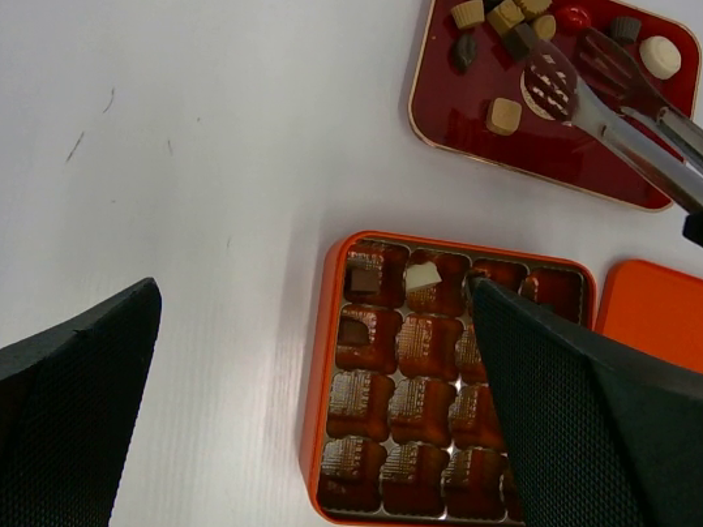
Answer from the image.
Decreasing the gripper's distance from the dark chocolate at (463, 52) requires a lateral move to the right.
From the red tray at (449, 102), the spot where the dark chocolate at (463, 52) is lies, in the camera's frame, 1 cm to the right, 4 cm up and 0 cm back.
